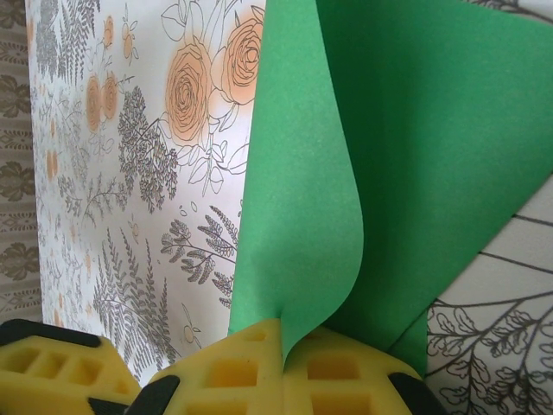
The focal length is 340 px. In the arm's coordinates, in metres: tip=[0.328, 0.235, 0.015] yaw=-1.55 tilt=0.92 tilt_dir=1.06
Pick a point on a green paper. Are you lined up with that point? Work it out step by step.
Green paper: pixel (442, 82)
Going straight down, the gripper lands at: (297, 330)
Gap right in the image ≈ 0.042 m
Gap up in the image ≈ 0.058 m
Image right, in the arm's axes = (cos(yaw), sin(yaw)) = (cos(-1.55), sin(-1.55)) = (0.021, -1.000)
Image up, in the arm's axes = (-sin(yaw), cos(yaw)) = (1.000, 0.021)
Move = gap right * image right + gap up * image up = 0.042 * (0.021, -1.000) + 0.058 * (1.000, 0.021) = (0.059, -0.041) m
Goal = tip + move = (0.328, 0.235) + (0.059, -0.041) = (0.387, 0.194) m
Length of the move = sqrt(0.059^2 + (-0.041)^2) = 0.072 m
Lined up (within 0.02 m)? 0.072 >= 0.02, so no
